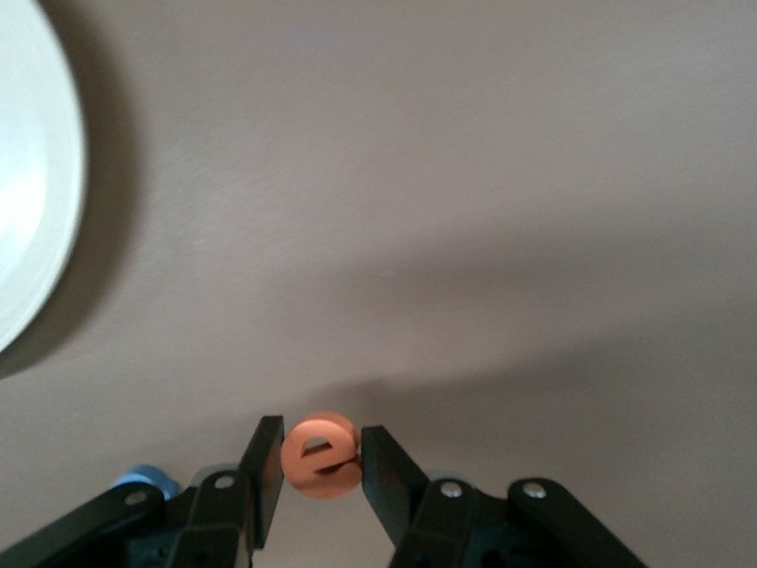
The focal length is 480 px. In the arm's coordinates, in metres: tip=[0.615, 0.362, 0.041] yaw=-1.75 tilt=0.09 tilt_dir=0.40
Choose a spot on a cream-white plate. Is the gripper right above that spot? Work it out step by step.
Cream-white plate: at (23, 135)
Spot straight below the gripper: (329, 446)
Offset right in the image ≈ -0.131 m
Offset up in the image ≈ 0.117 m
Image right, in the arm's axes = (cos(yaw), sin(yaw)) = (cos(-1.75), sin(-1.75)) = (-0.178, -0.984)
Image up, in the arm's axes = (-sin(yaw), cos(yaw)) = (0.984, -0.178)
Move = offset right × image right + offset up × image up = -0.131 × (-0.178, -0.984) + 0.117 × (0.984, -0.178) = (0.138, 0.108) m
Goal = tip + move = (0.615, 0.362) + (0.138, 0.108) = (0.753, 0.470) m
Length of the move = √(0.138² + 0.108²) = 0.175 m
Lined up (within 0.02 m)? 0.175 ≥ 0.02, so no
